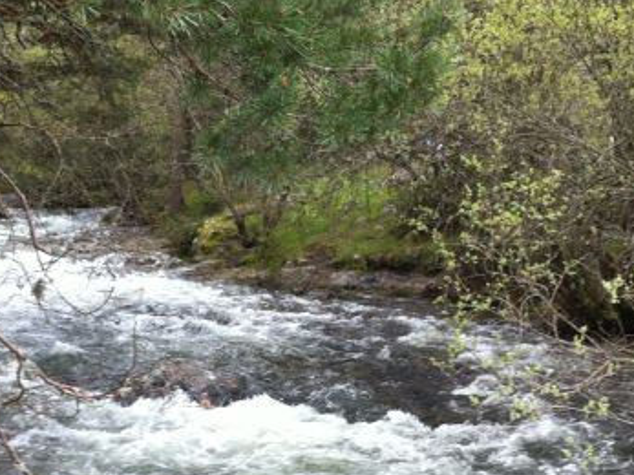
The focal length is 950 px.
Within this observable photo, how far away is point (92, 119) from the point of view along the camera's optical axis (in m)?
14.7

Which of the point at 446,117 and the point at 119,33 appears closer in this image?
the point at 119,33

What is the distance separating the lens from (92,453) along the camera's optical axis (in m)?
8.67

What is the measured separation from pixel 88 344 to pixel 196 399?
2.85 metres

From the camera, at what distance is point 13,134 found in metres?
12.8

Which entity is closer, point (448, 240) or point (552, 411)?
point (552, 411)

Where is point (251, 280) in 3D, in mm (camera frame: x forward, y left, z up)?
(17629, 1229, -803)

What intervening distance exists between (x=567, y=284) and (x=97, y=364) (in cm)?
612

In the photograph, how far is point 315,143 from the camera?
6272 mm

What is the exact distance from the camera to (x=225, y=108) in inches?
250

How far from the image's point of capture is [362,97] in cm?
579

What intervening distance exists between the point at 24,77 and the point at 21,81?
0.39 ft

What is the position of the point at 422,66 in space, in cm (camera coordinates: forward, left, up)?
(590, -63, 103)

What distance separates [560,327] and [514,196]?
6.66ft

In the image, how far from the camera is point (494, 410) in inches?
409

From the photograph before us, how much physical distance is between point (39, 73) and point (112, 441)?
3873 millimetres

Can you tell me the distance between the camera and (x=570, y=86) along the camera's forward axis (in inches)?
457

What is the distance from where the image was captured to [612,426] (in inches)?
381

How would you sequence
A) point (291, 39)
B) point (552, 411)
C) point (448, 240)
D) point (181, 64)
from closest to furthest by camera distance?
point (291, 39) < point (181, 64) < point (552, 411) < point (448, 240)

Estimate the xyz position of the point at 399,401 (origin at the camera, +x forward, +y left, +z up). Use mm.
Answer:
(10774, -924, -1854)

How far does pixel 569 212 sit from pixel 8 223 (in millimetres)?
7131

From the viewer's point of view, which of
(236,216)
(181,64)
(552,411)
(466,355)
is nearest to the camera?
(181,64)

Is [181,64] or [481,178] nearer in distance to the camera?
[181,64]
